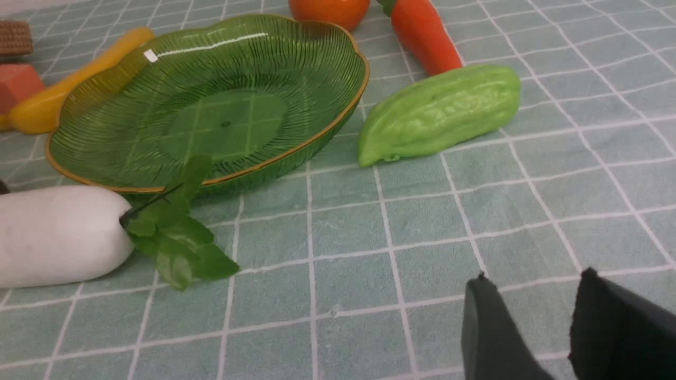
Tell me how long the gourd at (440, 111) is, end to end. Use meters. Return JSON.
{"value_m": 0.120}
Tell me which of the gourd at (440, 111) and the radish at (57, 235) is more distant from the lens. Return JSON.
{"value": "gourd"}
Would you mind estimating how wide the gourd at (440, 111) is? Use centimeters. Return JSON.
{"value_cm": 4.9}
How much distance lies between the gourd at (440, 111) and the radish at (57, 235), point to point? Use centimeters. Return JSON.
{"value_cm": 23.6}
